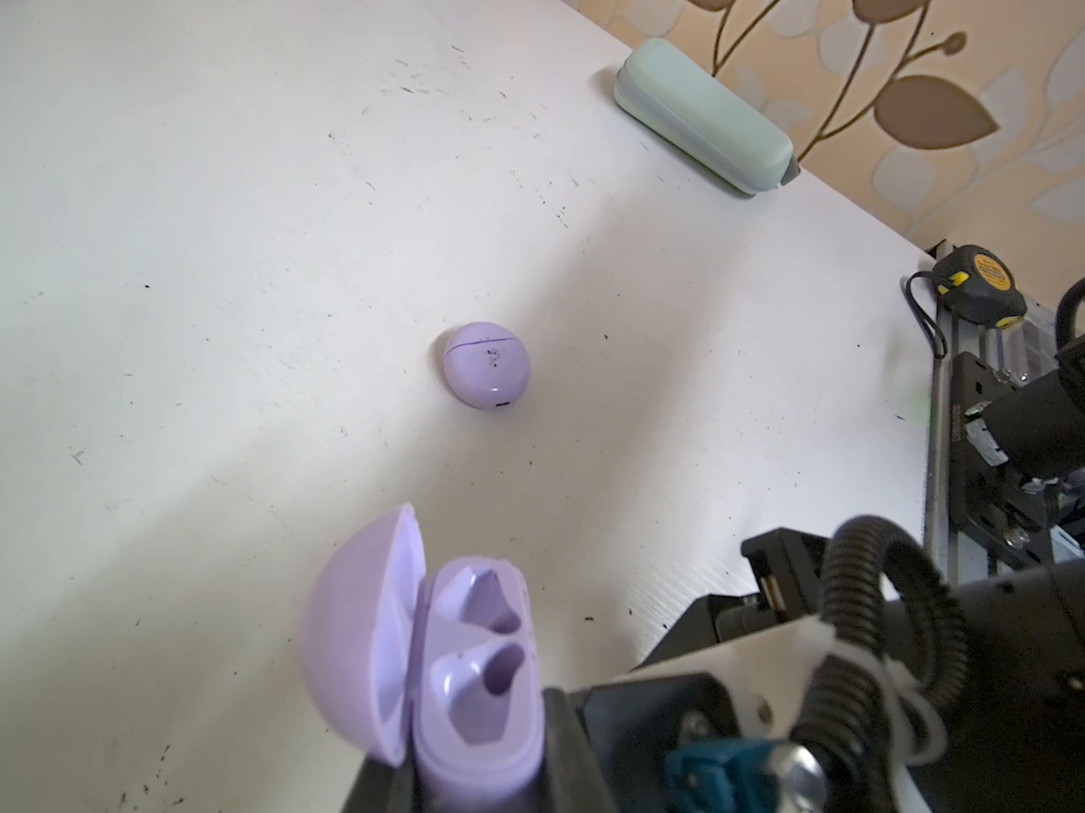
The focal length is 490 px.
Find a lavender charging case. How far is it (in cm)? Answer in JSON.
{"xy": [416, 647], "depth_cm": 8.7}
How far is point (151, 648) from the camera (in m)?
0.182
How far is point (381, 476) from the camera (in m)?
0.238
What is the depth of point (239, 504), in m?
0.214
